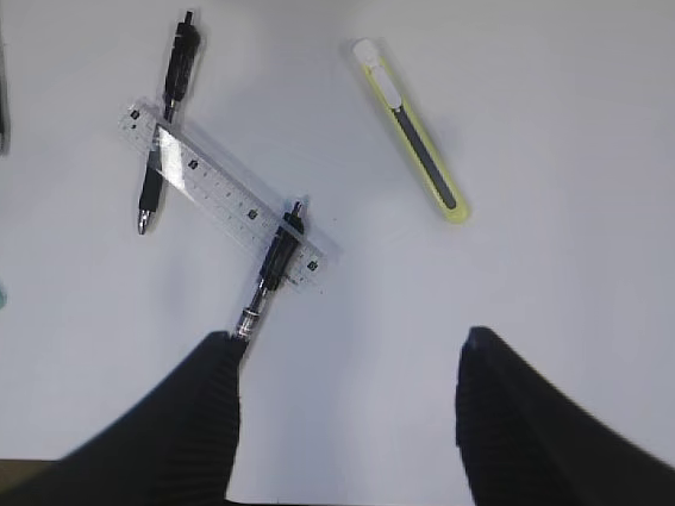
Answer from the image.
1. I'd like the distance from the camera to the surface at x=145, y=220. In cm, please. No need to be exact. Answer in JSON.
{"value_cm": 38}
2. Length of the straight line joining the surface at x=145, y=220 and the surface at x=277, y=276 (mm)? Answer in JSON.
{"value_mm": 94}
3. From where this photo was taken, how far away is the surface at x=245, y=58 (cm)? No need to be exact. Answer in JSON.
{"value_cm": 38}
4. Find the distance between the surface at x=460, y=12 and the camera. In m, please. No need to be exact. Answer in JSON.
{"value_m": 0.36}
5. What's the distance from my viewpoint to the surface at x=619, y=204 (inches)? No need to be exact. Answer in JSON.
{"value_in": 14}
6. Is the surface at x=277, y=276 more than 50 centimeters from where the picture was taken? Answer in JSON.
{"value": false}
